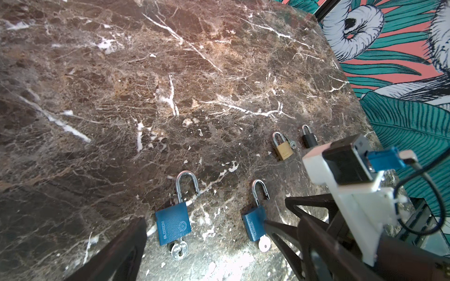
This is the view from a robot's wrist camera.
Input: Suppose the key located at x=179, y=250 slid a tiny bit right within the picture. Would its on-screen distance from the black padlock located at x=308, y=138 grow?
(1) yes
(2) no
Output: 2
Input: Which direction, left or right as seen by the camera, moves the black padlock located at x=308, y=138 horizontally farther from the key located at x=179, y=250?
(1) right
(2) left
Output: 1
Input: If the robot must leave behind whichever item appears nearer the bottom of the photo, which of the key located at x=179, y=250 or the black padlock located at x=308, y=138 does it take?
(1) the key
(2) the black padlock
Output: 2
